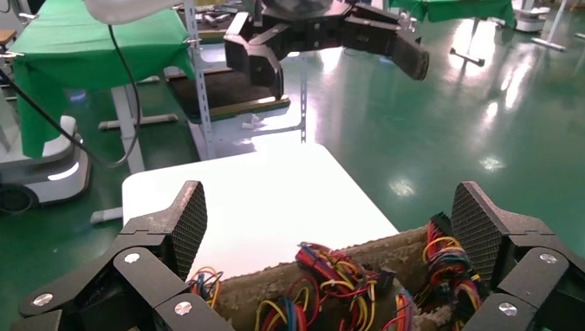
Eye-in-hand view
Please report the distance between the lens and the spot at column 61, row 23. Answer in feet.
4.9

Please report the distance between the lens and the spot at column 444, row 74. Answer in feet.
11.8

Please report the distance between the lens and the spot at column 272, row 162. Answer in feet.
3.6

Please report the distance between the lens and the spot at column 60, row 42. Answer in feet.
4.4

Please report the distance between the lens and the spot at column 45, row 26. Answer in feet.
4.9

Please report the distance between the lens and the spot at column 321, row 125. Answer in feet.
9.2

